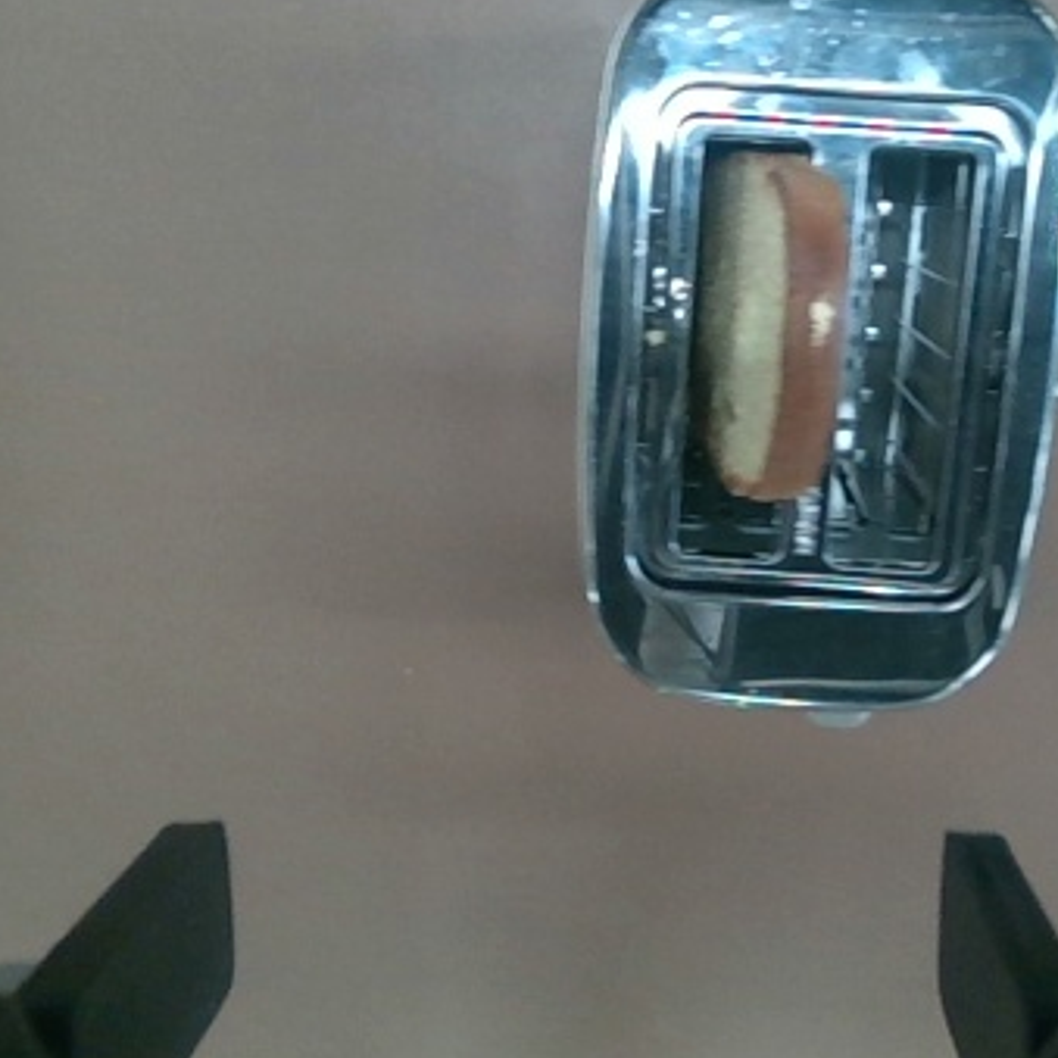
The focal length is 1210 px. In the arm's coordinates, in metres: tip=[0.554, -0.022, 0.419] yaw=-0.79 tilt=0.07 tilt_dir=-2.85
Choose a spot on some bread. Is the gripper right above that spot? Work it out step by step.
Bread: pixel (778, 323)
Where the gripper would land: (664, 469)
Offset right in the picture ≈ 0.035 m
Offset up in the picture ≈ 0.054 m
Picture right, in the arm's axes = (cos(yaw), sin(yaw)) = (cos(-0.79), sin(-0.79)) = (0.704, -0.710)
Picture up, in the arm's axes = (-sin(yaw), cos(yaw)) = (0.710, 0.704)
Move = offset right × picture right + offset up × picture up = 0.035 × (0.704, -0.710) + 0.054 × (0.710, 0.704) = (0.063, 0.013) m
Goal = tip + move = (0.554, -0.022) + (0.063, 0.013) = (0.617, -0.009) m
Length of the move = √(0.063² + 0.013²) = 0.064 m
Lined up (within 0.02 m)? 0.064 ≥ 0.02, so no
